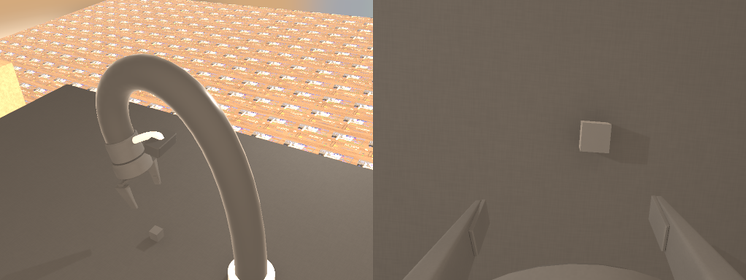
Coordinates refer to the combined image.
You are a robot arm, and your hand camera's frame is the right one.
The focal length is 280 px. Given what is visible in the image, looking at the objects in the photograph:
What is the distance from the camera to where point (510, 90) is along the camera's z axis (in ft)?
0.75

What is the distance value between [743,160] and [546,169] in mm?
169

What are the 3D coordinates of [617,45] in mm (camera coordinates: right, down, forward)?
(47, -76, 222)

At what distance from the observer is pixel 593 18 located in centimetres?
22.0

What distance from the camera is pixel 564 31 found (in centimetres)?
22.2

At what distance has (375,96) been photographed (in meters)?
0.23

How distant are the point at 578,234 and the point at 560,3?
19.3 cm

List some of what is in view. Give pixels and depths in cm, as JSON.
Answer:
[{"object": "block", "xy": [594, 137], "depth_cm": 21.1}]

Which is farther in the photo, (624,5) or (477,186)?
(477,186)

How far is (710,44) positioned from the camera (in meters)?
0.22

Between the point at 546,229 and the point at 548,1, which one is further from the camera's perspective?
the point at 546,229

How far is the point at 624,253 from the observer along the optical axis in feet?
0.81

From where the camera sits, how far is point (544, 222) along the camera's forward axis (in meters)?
0.24

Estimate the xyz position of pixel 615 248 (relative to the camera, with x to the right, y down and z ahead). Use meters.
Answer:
(0.050, 0.097, 0.246)

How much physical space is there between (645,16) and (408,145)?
22.1cm

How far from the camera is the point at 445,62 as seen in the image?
0.23 meters

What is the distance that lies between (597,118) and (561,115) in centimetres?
2.9
